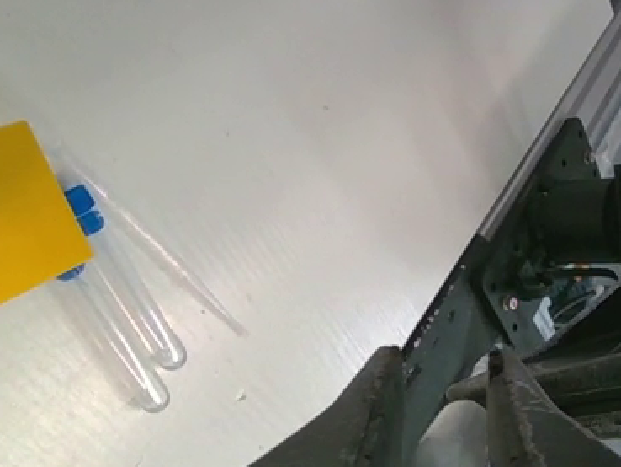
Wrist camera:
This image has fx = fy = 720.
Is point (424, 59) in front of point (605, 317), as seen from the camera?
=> No
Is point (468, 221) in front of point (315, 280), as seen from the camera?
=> No
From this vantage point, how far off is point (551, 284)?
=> 515 mm
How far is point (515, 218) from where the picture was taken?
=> 500 mm
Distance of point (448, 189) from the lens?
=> 461 mm
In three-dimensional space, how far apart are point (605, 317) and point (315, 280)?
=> 218 mm
